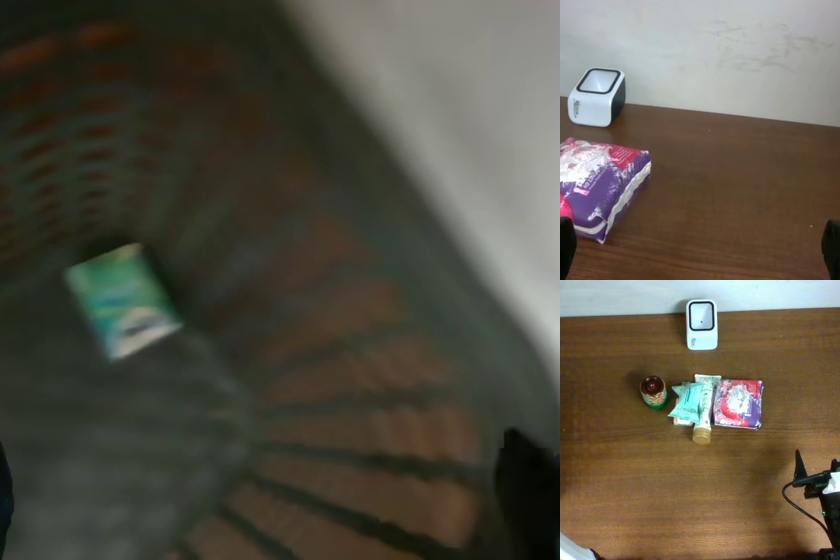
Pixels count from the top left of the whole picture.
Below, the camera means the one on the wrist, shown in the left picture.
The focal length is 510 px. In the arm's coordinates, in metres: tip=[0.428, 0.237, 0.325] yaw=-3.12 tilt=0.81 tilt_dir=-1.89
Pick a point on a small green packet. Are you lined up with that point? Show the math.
Small green packet: pixel (123, 301)
Going straight down, the gripper lands at: (116, 440)
Error right in the image ≈ -0.005 m
Error up in the image ≈ 0.103 m
Image right, in the arm's axes = (cos(yaw), sin(yaw)) = (cos(-3.12), sin(-3.12)) = (-1.000, -0.022)
Image up, in the arm's axes = (-sin(yaw), cos(yaw)) = (0.022, -1.000)
Move = error right · image right + error up · image up = -0.005 · (-1.000, -0.022) + 0.103 · (0.022, -1.000) = (0.007, -0.103) m
New position = tip + move = (0.428, 0.237) + (0.007, -0.103) = (0.435, 0.134) m
Length of the move = √(0.007² + (-0.103)²) = 0.103 m
Lined up (within 0.02 m)? 0.103 ≥ 0.02, so no
